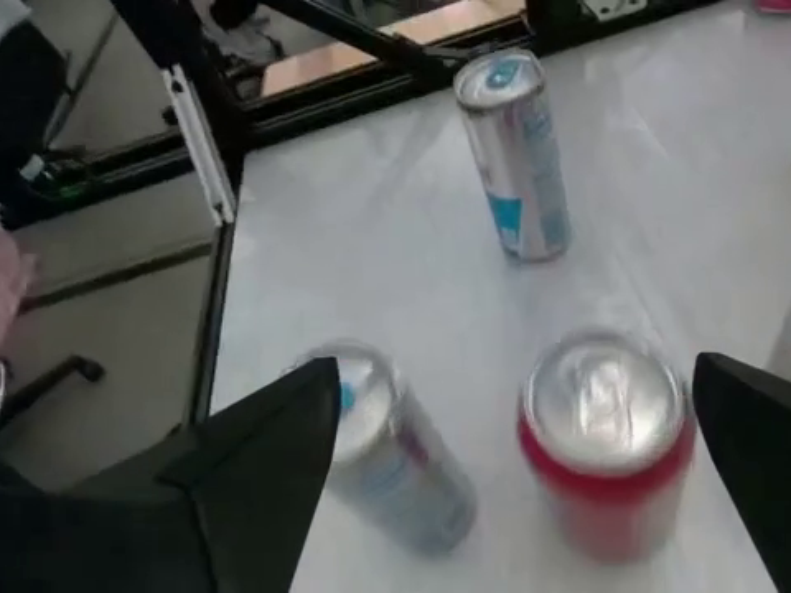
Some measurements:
> Could you tell me the width of the can near (498, 84)? I need it in meters.
0.051 m
> I'm curious how long the can near (498, 84) is. I need it in meters.
0.139 m
